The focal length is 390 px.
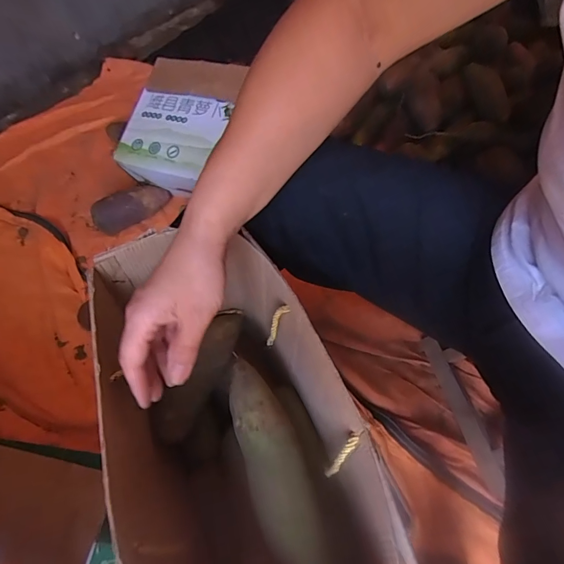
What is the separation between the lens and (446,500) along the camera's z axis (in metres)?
0.556

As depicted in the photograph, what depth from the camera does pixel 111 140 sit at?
103.8 centimetres

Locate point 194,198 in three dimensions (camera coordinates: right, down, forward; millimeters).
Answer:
(-62, -60, 279)

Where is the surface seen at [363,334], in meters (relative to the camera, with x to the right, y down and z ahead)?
(0.149, 0.096, 0.712)

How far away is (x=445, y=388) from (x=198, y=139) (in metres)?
0.662

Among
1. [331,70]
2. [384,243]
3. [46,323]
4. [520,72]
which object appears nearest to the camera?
[331,70]

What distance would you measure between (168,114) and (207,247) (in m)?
0.675

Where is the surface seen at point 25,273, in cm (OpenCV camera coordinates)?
(-54.3, -1.8, 82.5)

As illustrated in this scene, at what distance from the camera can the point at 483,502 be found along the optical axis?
22.25 inches

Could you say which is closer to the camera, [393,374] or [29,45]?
[393,374]

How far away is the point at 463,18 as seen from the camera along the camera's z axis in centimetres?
26.4

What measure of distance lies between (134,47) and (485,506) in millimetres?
1588

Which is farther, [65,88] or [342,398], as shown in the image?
[65,88]

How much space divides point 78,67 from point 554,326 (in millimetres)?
1453

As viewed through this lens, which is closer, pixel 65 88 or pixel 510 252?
pixel 510 252

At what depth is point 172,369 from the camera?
0.293 m

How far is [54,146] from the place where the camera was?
3.528ft

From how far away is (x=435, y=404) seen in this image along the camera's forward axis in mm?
632

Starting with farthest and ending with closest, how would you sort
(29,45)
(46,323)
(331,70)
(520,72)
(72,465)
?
1. (29,45)
2. (520,72)
3. (46,323)
4. (72,465)
5. (331,70)

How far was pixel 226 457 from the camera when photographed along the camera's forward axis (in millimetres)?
445

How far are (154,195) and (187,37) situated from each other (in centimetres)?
86.1

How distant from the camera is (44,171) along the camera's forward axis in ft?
3.268

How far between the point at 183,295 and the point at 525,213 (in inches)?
11.98
